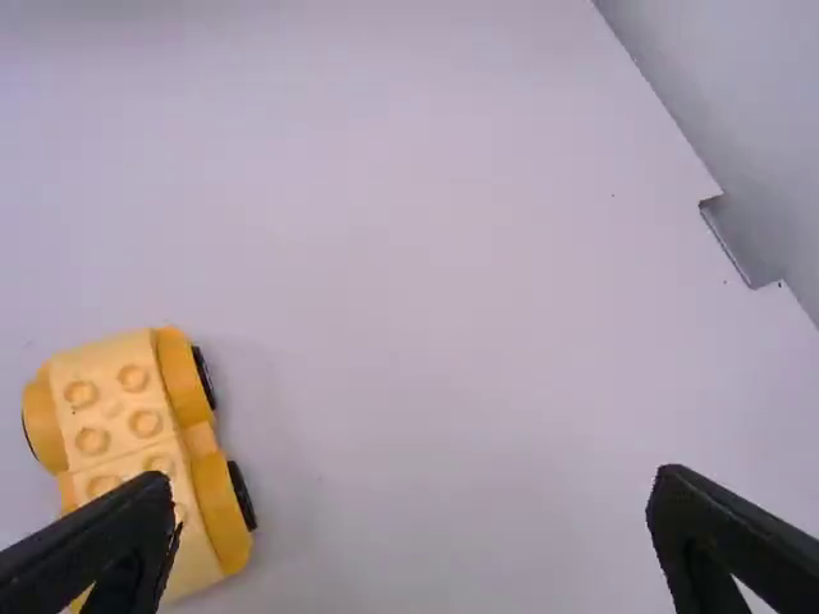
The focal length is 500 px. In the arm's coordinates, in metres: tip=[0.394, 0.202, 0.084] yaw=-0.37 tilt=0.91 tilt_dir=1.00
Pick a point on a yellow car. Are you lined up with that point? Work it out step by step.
Yellow car: at (118, 408)
Going straight down, the gripper lands at: (343, 522)
Gap right in the picture ≈ -0.079 m
Gap up in the picture ≈ 0.033 m
Picture right, in the arm's axes = (cos(yaw), sin(yaw)) = (cos(-0.37), sin(-0.37)) = (0.932, -0.362)
Picture up, in the arm's axes = (-sin(yaw), cos(yaw)) = (0.362, 0.932)
Move = gap right · picture right + gap up · picture up = -0.079 · (0.932, -0.362) + 0.033 · (0.362, 0.932) = (-0.062, 0.059) m
Target = tip + move = (0.394, 0.202) + (-0.062, 0.059) = (0.332, 0.261) m
Distance to move = √((-0.062)² + 0.059²) = 0.086 m
Lined up (within 0.02 m)? 0.086 ≥ 0.02, so no
